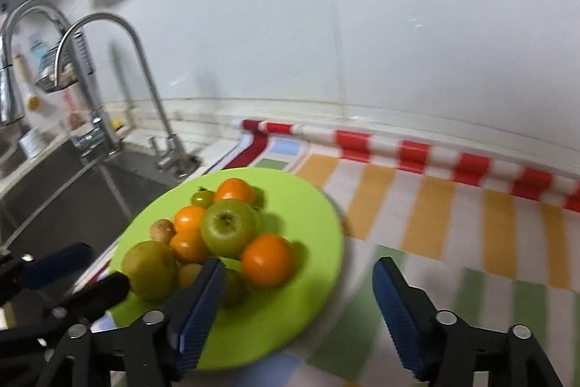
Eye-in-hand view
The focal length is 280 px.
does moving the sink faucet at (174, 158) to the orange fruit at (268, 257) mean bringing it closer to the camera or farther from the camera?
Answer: Closer
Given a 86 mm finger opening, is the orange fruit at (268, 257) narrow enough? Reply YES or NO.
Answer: YES
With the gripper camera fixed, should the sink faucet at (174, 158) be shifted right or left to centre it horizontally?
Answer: Right
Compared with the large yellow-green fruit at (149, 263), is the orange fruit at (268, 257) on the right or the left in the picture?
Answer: Right
